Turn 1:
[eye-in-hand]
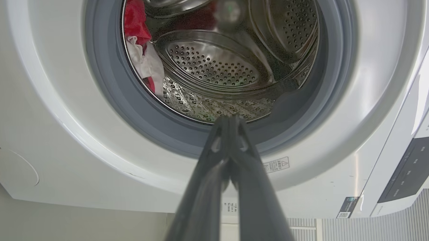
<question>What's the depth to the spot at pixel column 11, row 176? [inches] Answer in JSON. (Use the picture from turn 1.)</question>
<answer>{"estimate_in": 18.6}</answer>
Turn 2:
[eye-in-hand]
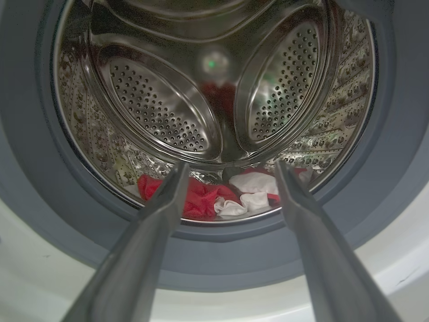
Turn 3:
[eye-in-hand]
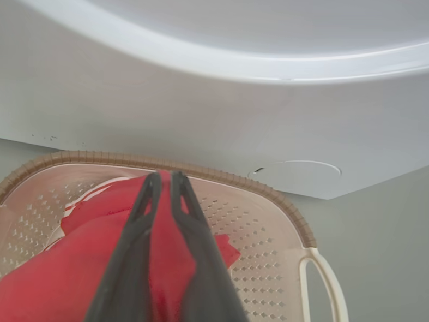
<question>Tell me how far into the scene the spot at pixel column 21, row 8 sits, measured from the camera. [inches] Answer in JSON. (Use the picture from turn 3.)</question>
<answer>{"estimate_in": 6.3}</answer>
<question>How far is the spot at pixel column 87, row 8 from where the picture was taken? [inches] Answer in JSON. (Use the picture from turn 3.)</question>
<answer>{"estimate_in": 7.0}</answer>
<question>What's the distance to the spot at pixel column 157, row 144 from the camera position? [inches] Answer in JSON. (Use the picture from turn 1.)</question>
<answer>{"estimate_in": 15.9}</answer>
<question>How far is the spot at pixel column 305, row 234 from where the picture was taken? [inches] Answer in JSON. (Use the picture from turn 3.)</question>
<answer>{"estimate_in": 11.0}</answer>
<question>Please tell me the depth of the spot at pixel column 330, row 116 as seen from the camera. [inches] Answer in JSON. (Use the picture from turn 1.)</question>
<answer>{"estimate_in": 13.0}</answer>
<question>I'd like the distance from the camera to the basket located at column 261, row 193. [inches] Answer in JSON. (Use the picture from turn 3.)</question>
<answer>{"estimate_in": 11.2}</answer>
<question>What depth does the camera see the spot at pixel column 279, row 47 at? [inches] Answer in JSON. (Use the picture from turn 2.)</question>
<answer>{"estimate_in": 18.5}</answer>
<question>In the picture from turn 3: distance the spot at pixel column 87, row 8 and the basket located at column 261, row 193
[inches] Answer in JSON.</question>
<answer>{"estimate_in": 8.8}</answer>
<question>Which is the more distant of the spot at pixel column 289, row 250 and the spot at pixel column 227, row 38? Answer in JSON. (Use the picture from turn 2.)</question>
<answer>{"estimate": "spot at pixel column 227, row 38"}</answer>
